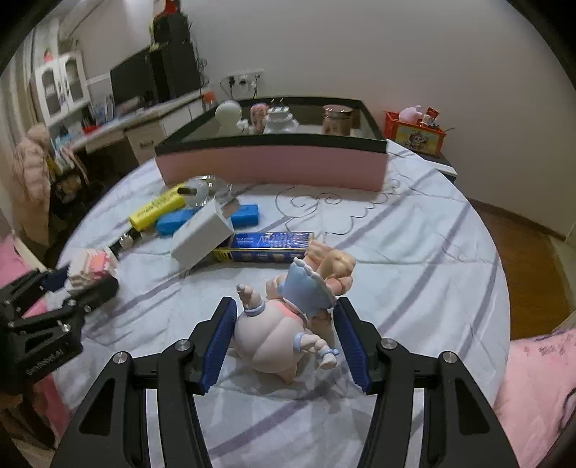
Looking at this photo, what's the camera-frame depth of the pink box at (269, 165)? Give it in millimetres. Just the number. 225
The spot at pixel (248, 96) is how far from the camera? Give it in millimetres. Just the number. 1131
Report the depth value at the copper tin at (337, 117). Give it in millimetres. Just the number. 276
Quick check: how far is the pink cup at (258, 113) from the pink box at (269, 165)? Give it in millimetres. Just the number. 164
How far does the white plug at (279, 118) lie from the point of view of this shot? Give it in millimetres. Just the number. 272
